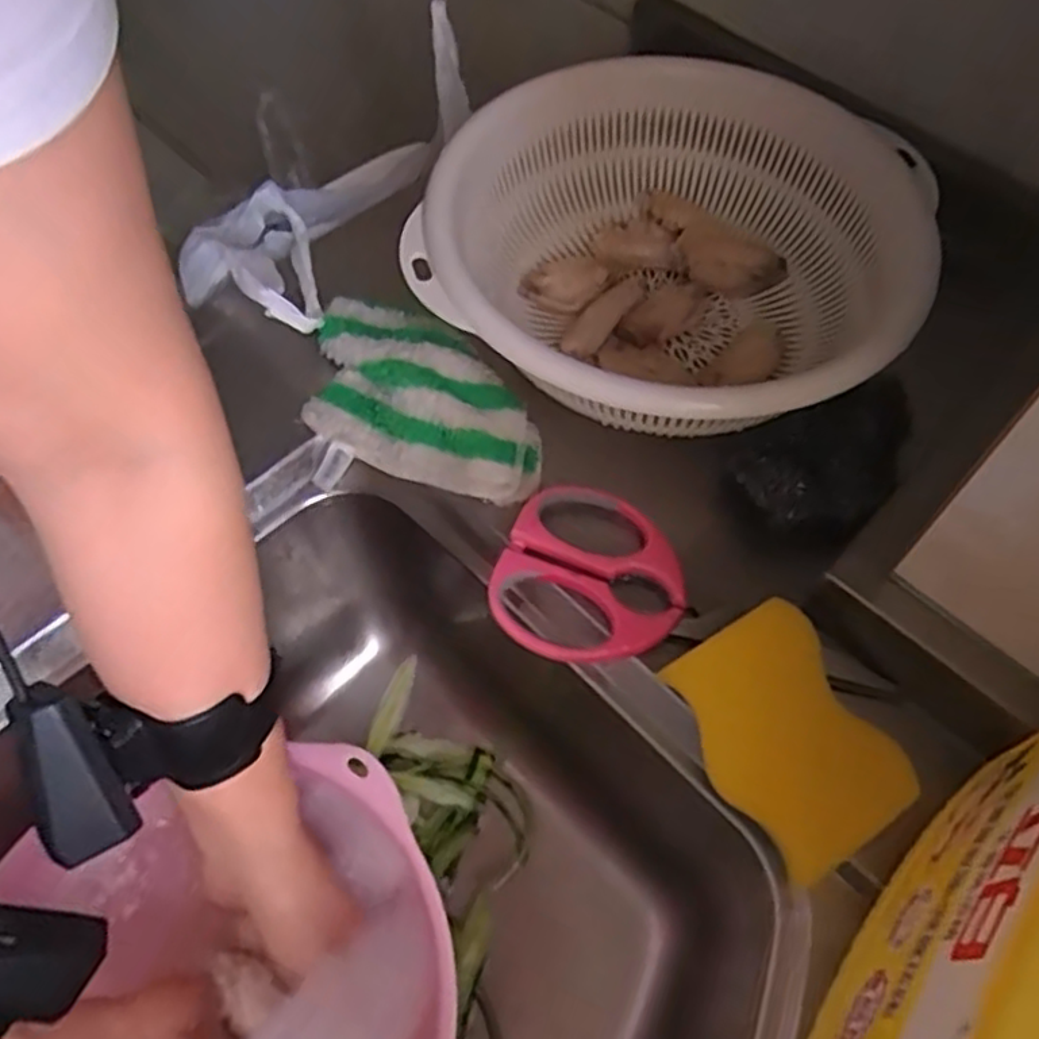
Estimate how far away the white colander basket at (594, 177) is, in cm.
48.8
